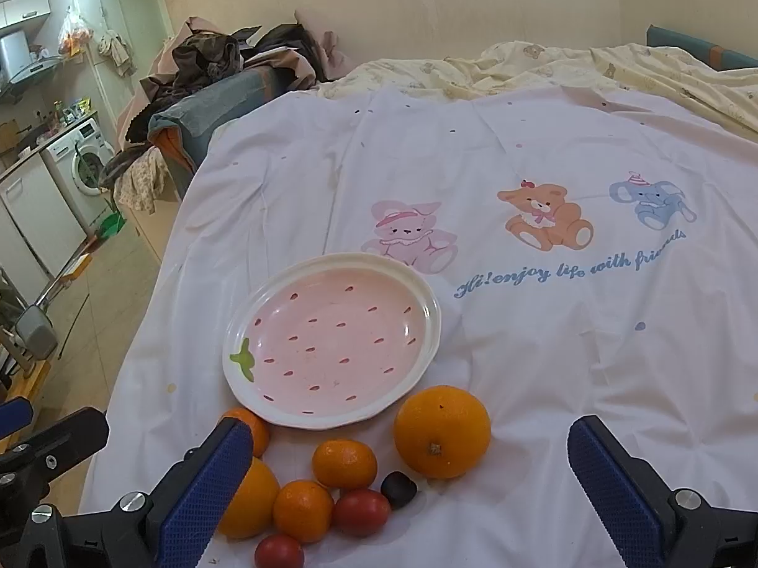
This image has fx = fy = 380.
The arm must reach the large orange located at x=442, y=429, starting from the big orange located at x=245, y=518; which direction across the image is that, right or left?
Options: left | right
right
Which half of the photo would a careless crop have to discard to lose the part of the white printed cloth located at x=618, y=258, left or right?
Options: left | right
right
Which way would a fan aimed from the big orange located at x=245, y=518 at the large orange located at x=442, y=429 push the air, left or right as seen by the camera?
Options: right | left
right
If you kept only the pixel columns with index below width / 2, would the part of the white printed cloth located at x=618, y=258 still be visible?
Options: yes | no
no
